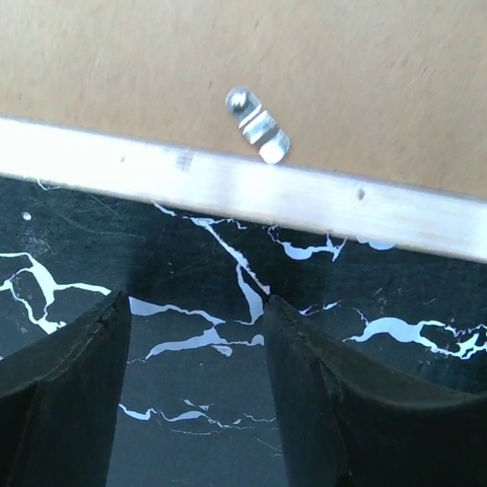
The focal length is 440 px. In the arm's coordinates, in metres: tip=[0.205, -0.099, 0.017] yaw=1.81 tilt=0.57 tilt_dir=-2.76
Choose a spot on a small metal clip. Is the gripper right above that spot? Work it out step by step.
Small metal clip: pixel (265, 136)
Going straight down, the gripper lands at: (196, 295)
Error right in the image ≈ 0.020 m
Error up in the image ≈ 0.054 m
Image right, in the arm's axes = (cos(yaw), sin(yaw)) = (cos(1.81), sin(1.81)) = (-0.237, 0.972)
Image up, in the arm's axes = (-sin(yaw), cos(yaw)) = (-0.972, -0.237)
Move = error right × image right + error up × image up = 0.020 × (-0.237, 0.972) + 0.054 × (-0.972, -0.237) = (-0.057, 0.007) m
New position = tip + move = (0.205, -0.099) + (-0.057, 0.007) = (0.148, -0.092) m
Length of the move = √((-0.057)² + 0.007²) = 0.057 m
Lined up (within 0.02 m)? 0.057 ≥ 0.02, so no
